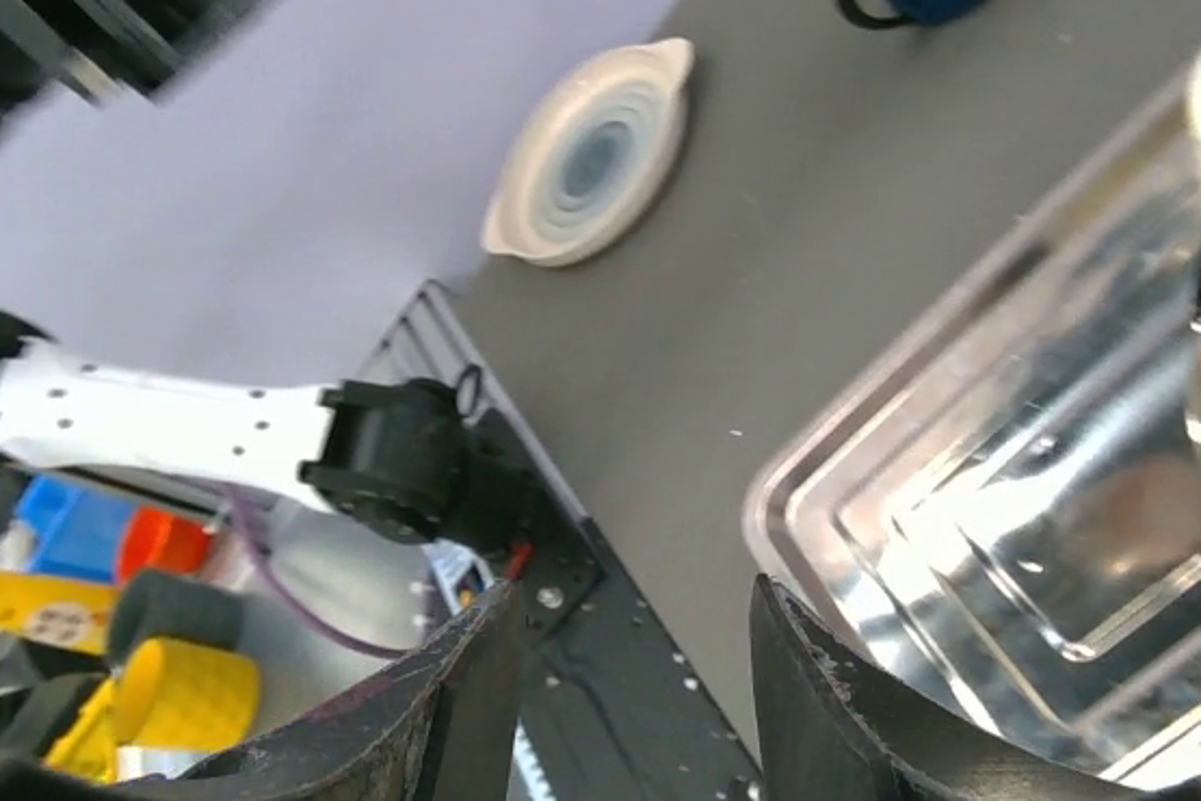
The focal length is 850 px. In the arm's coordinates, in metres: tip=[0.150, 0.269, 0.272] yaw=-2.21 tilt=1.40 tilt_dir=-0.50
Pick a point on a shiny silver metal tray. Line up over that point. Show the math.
Shiny silver metal tray: pixel (998, 509)
Spot straight below the gripper: (1053, 777)
Gap right in the image ≈ 0.000 m
Gap up in the image ≈ 0.116 m
Image right, in the arm's axes = (cos(yaw), sin(yaw)) = (cos(-2.21), sin(-2.21)) = (-0.597, -0.803)
Image up, in the arm's axes = (-sin(yaw), cos(yaw)) = (0.803, -0.597)
Move = gap right * image right + gap up * image up = 0.000 * (-0.597, -0.803) + 0.116 * (0.803, -0.597) = (0.093, -0.069) m
Target = tip + move = (0.150, 0.269) + (0.093, -0.069) = (0.243, 0.200) m
Distance to move = sqrt(0.093^2 + (-0.069)^2) = 0.116 m
Lined up before the move (within 0.02 m)? 0.116 >= 0.02, so no
